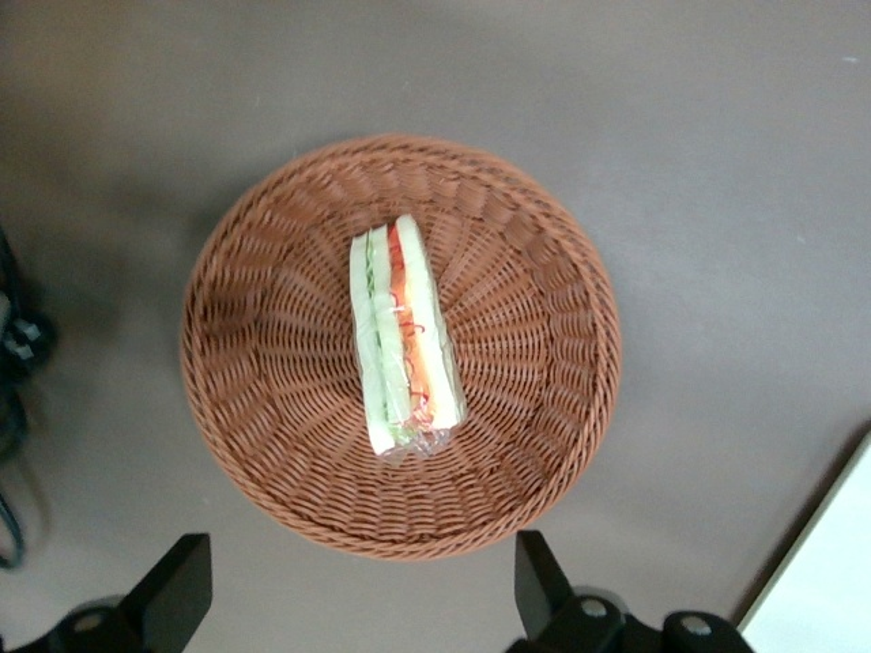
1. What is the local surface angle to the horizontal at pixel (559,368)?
62°
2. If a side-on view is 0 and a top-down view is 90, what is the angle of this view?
78°
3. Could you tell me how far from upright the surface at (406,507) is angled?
33°
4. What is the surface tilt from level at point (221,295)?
61°
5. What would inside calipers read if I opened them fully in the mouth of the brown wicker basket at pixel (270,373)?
27.4 centimetres
